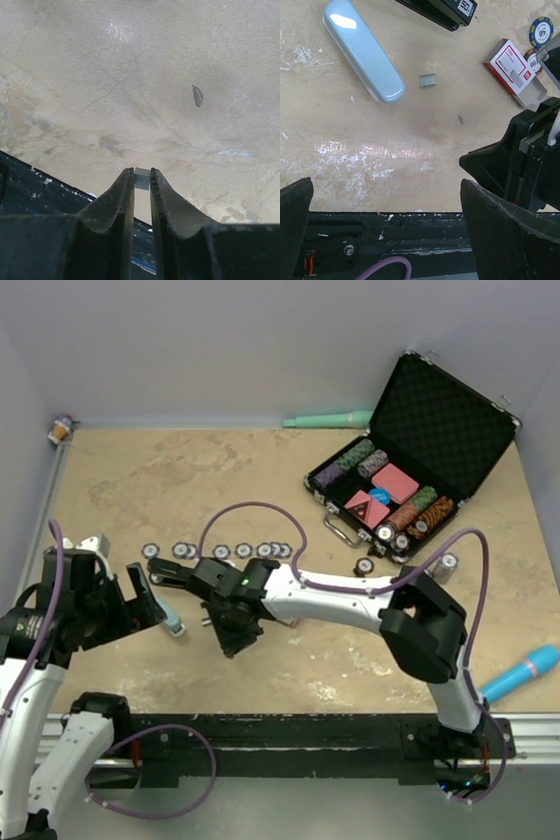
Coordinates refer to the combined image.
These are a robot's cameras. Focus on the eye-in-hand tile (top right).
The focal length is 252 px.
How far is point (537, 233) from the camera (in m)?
0.071
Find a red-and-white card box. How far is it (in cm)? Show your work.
Location: (511, 62)
Edge pixels: (503, 86), (529, 66)
Apparent size = sqrt((529 - 503)^2 + (86 - 66)^2) = 33 px
Real size ≈ 4.1 cm
Depth = focal length * real size / apparent size = 252 * 4.1 / 33 = 31.3 cm
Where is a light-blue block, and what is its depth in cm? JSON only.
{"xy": [364, 51], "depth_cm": 22.7}
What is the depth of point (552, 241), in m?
0.062
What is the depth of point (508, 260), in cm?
8.4
